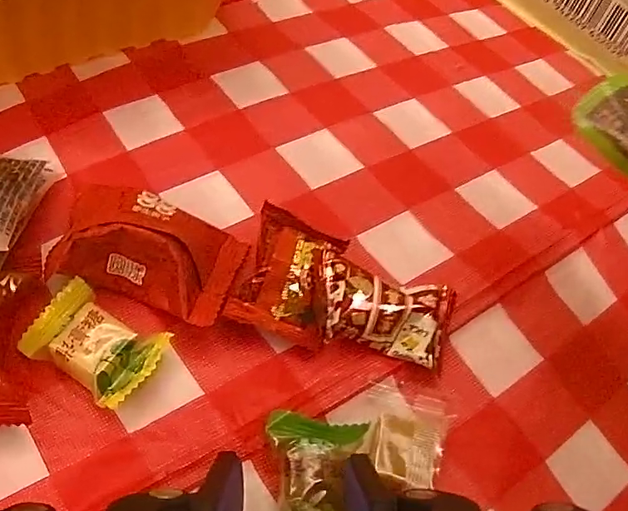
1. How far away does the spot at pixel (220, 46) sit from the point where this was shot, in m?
0.305
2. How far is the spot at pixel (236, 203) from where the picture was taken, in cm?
24.3
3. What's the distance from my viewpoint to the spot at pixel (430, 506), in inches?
3.8
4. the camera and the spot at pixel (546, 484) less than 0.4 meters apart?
Yes
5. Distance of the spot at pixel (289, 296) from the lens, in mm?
203
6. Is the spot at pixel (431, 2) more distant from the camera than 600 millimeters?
No
